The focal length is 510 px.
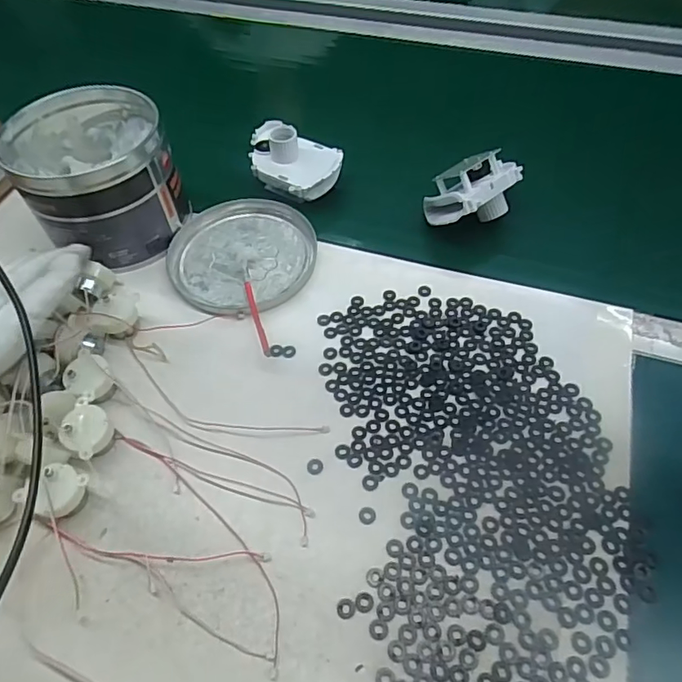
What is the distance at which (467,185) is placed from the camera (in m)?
0.436

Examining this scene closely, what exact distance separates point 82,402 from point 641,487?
37.1cm

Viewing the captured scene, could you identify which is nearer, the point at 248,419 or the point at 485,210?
the point at 248,419

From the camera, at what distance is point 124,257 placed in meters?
0.446

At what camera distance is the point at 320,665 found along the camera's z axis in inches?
11.04

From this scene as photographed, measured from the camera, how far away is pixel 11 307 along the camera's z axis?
13.29 inches

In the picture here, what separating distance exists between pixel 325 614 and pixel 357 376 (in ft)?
0.526

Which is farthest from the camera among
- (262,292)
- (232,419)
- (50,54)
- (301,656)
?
(50,54)

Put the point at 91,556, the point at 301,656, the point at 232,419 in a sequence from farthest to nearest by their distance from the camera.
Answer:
the point at 232,419, the point at 91,556, the point at 301,656

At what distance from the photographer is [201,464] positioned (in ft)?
1.147

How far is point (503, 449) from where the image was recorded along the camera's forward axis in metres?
0.349

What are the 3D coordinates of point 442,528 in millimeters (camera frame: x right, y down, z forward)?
(63, 117, 320)

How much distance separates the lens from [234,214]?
49.3 centimetres

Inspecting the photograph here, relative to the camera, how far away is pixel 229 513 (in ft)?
1.085

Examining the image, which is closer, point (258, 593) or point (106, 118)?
point (258, 593)

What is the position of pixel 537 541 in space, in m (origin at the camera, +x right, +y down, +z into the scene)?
(0.120, 0.122, 0.315)

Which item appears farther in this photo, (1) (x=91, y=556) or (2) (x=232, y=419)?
(2) (x=232, y=419)

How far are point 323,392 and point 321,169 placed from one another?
226 millimetres

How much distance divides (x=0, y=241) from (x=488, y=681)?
50.7 centimetres

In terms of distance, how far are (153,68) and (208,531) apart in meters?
1.550

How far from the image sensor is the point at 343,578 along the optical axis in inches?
12.07

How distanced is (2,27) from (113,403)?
55.68 inches

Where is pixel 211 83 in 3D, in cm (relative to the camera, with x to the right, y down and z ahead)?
(-39.4, -78.1, 156.1)
